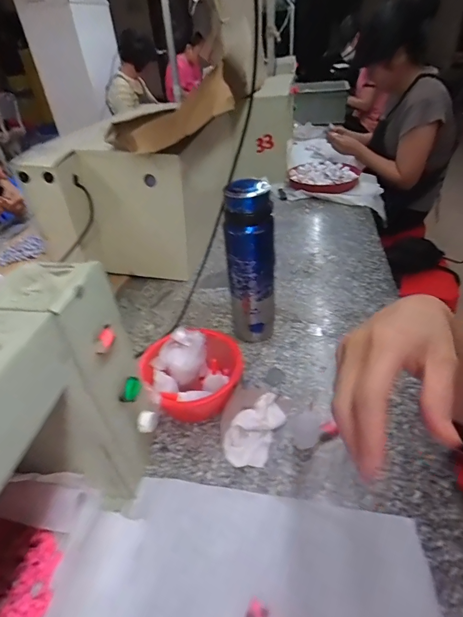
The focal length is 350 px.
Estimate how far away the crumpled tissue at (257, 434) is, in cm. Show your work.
Endpoints: (271, 392), (235, 467)
Actual size ≈ 11.4 cm
Size in the image = √((271 − 235)² + (467 − 392)²) = 83 px
Depth = focal length × actual size / size in the image = 350 × 11.4 / 83 = 48.1 cm
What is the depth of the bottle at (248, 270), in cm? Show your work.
Endpoints: (246, 178), (256, 342)
Actual size ≈ 27.4 cm
Size in the image = √((256 − 246)² + (342 − 178)²) = 164 px
Depth = focal length × actual size / size in the image = 350 × 27.4 / 164 = 58.5 cm
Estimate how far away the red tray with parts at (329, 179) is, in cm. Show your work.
Endpoints: (287, 174), (359, 178)
Actual size ≈ 24.5 cm
Size in the image = √((359 − 287)² + (178 − 174)²) = 72 px
Depth = focal length × actual size / size in the image = 350 × 24.5 / 72 = 119.1 cm
